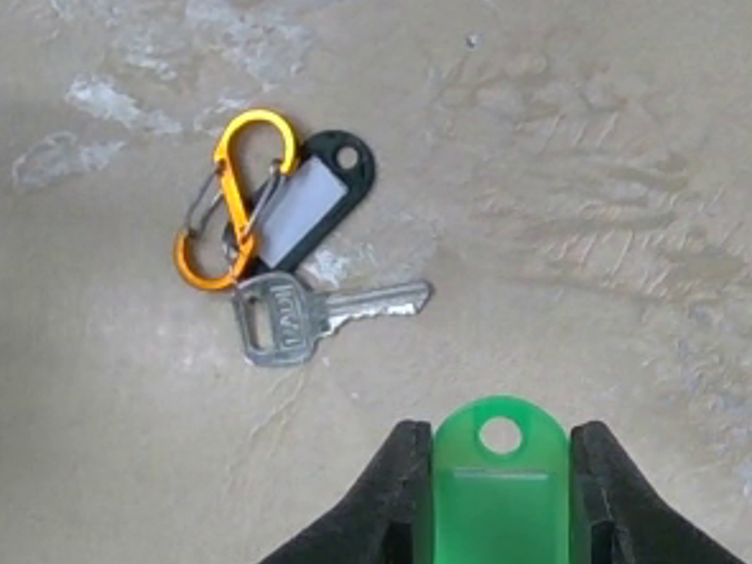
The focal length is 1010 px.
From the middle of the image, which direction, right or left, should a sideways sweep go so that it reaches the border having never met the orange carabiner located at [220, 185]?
Right.

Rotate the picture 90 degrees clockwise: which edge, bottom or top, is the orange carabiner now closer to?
Top.

